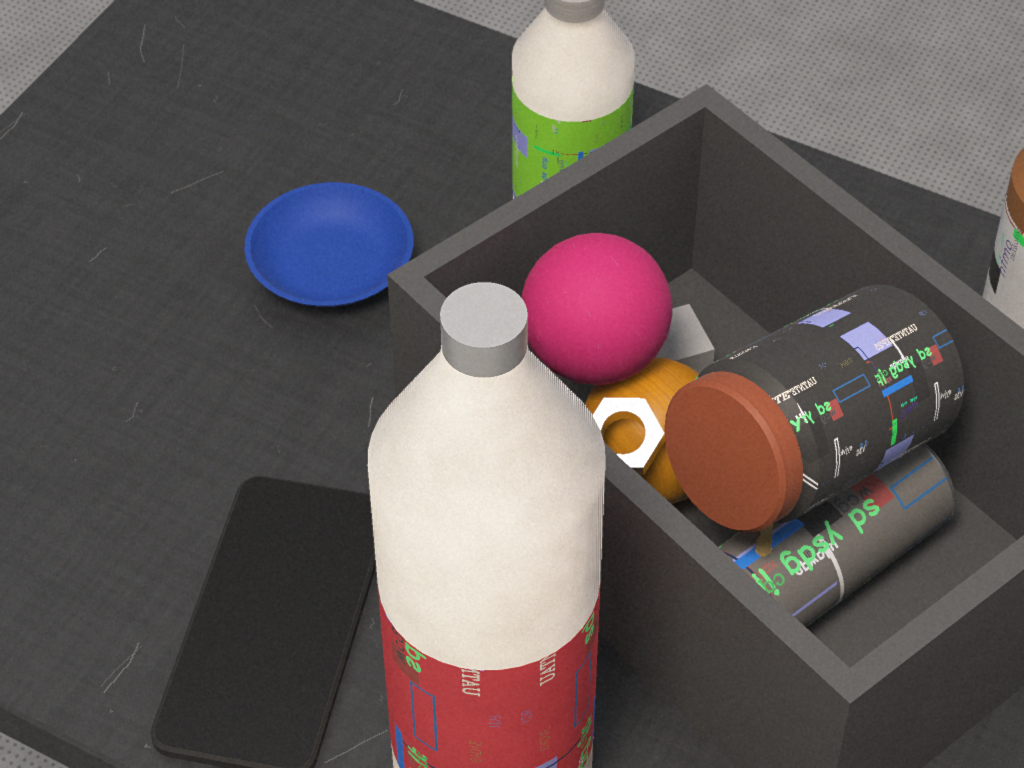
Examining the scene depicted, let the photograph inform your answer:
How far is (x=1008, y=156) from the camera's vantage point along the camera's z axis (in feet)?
8.19

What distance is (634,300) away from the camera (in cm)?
104.3

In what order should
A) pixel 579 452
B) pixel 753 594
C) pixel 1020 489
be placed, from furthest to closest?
pixel 1020 489 > pixel 753 594 > pixel 579 452

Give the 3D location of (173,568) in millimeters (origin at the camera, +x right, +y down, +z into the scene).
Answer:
(-162, 88, 1102)

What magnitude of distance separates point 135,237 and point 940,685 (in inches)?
20.13

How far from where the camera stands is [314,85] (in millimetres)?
1317

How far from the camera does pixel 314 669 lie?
3.463 ft

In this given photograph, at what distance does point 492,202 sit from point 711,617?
1.178 feet

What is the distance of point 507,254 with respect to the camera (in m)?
1.09

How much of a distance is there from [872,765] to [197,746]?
29.8cm

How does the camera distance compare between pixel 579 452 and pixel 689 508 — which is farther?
pixel 689 508

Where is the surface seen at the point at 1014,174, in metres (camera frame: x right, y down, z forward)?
(0.240, -0.100, 1.100)

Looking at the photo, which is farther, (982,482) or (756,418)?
(982,482)

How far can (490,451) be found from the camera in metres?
0.81

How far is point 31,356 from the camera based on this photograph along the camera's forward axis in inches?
46.75

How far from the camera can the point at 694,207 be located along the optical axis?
1.18 m

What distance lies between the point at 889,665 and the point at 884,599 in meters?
0.16
